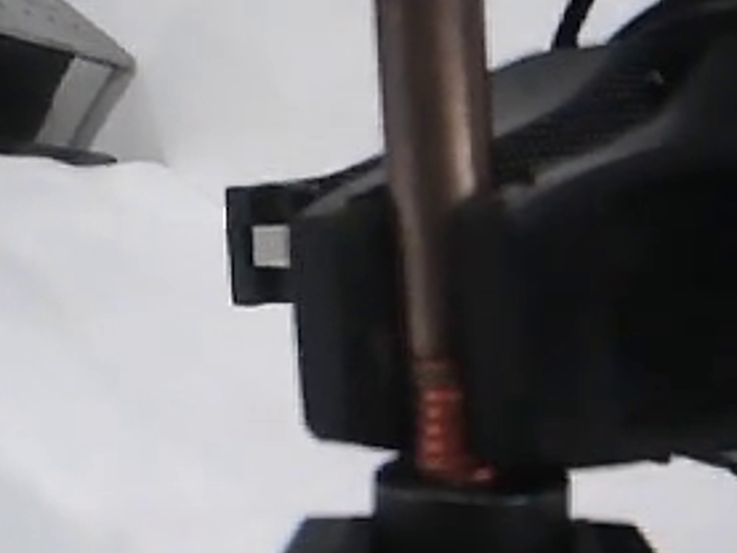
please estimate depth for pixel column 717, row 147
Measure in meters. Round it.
Roughly 0.13 m from the viewpoint.
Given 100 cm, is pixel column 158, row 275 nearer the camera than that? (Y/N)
Y
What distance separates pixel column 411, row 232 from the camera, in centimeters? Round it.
11 cm.
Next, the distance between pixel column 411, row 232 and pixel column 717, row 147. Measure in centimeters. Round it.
Around 4 cm, point to point.
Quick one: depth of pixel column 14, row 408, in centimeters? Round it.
The camera is 56 cm from pixel column 14, row 408.
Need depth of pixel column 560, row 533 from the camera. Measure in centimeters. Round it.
Pixel column 560, row 533 sits about 11 cm away.
